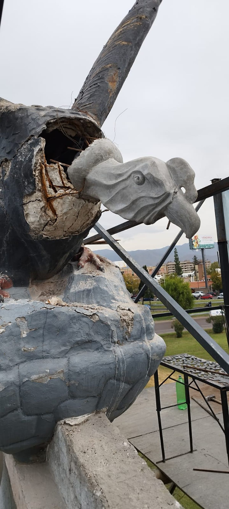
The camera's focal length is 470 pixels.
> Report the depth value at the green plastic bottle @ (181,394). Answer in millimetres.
That's 4449 millimetres.
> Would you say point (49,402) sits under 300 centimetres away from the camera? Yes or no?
yes
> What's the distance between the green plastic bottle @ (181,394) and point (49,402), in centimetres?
~293.6 centimetres
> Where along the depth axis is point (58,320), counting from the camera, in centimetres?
Looks like 176.4 centimetres.
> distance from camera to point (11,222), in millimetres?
Roughly 1960 millimetres from the viewpoint.
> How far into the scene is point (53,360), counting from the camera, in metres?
About 1.750 metres.
